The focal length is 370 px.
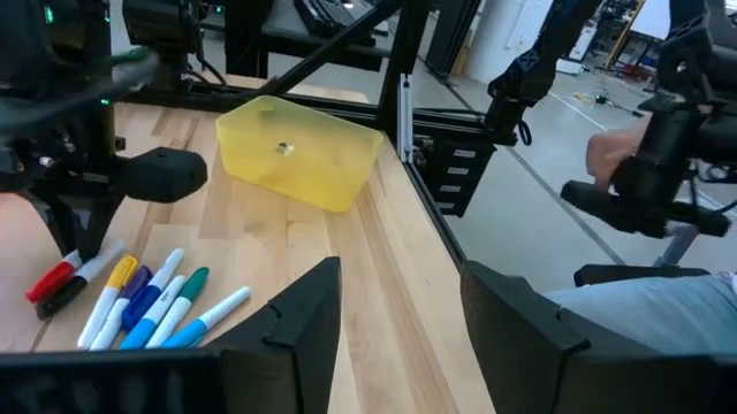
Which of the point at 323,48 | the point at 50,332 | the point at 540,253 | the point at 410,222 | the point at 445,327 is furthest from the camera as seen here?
the point at 540,253

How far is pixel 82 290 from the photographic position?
29.7 cm

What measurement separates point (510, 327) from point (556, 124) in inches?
181.58

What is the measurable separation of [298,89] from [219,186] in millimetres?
367

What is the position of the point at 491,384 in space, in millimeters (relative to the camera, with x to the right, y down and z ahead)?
(28, 41, 87)

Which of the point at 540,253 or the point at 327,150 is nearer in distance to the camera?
the point at 327,150

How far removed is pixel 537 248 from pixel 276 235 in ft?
6.651

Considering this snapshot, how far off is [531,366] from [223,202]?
409mm

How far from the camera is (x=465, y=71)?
13.261 feet

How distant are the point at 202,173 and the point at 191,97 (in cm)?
34.5

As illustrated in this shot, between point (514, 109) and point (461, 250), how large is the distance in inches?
16.72

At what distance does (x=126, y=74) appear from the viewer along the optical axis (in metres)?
0.278

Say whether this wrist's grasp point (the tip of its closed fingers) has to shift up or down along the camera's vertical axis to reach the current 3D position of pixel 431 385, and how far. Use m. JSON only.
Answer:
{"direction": "down", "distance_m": 0.123}

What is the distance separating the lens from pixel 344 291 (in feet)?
1.181

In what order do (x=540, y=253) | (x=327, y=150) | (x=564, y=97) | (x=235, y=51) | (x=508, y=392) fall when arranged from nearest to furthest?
1. (x=508, y=392)
2. (x=327, y=150)
3. (x=235, y=51)
4. (x=540, y=253)
5. (x=564, y=97)

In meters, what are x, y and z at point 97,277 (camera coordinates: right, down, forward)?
(-0.231, 0.056, 0.310)

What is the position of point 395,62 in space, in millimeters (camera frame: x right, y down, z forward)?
(40, -248, 622)

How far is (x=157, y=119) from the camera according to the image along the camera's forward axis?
21.33 inches

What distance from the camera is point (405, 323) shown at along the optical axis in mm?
345

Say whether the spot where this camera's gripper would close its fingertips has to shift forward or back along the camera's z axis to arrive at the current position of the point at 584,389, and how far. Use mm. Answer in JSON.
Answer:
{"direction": "back", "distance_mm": 54}

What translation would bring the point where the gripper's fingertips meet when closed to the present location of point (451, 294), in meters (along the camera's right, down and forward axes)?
(0.073, 0.069, 0.279)

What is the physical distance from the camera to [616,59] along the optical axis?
496.3 cm

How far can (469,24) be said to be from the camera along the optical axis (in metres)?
3.499

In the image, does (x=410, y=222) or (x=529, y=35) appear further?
(x=529, y=35)

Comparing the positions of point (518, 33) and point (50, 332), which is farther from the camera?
point (518, 33)

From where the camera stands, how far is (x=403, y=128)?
623 millimetres

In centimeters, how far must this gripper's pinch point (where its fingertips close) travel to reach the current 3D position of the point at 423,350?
24.2
